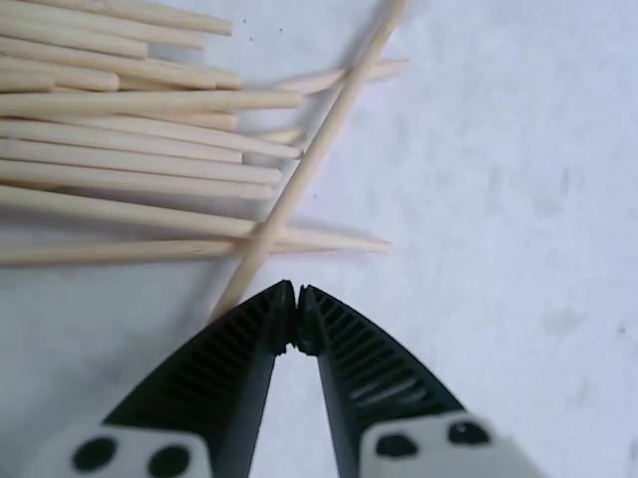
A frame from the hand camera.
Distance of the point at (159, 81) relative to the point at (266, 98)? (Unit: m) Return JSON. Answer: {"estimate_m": 0.035}
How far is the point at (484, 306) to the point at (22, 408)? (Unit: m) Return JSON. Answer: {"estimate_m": 0.158}
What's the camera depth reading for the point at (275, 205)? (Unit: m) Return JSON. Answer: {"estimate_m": 0.154}
